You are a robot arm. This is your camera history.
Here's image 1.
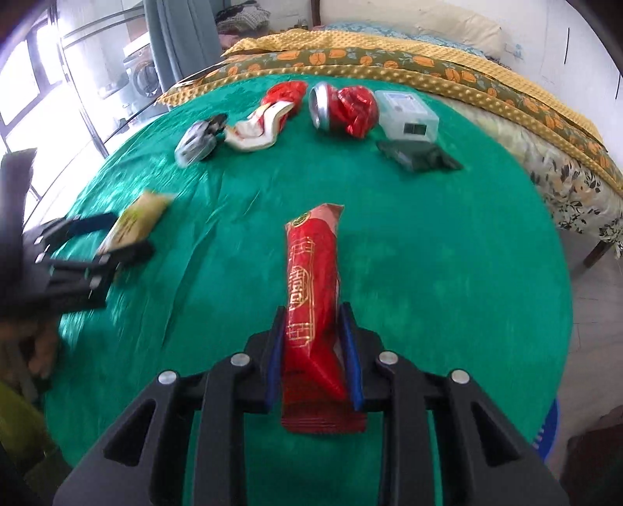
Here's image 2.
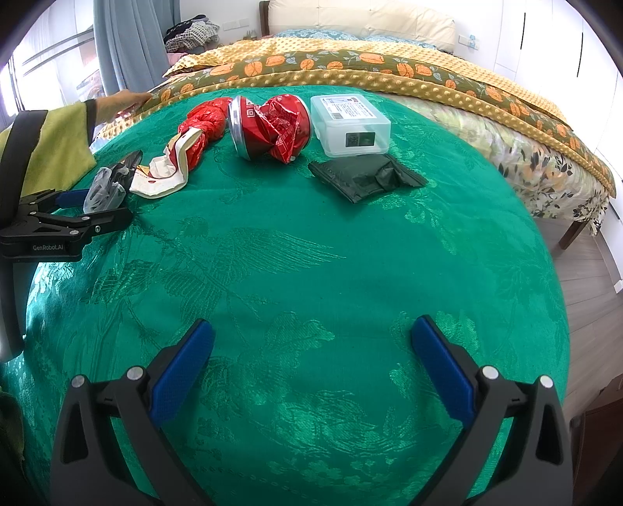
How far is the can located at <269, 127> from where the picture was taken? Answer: 15.1 cm
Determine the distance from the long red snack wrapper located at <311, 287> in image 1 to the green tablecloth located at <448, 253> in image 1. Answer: 10.3 cm
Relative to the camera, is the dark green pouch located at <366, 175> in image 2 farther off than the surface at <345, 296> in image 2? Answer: yes
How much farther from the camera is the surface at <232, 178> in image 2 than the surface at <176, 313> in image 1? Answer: 4.9 cm
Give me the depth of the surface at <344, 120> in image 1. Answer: 20.0 cm
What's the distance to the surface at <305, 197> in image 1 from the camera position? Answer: 18.0 cm
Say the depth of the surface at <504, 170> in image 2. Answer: 41.3 cm
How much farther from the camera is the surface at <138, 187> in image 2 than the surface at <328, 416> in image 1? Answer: 7.0 cm
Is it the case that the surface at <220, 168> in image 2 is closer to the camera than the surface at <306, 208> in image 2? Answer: no
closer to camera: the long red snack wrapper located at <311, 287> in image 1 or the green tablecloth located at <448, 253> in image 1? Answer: the long red snack wrapper
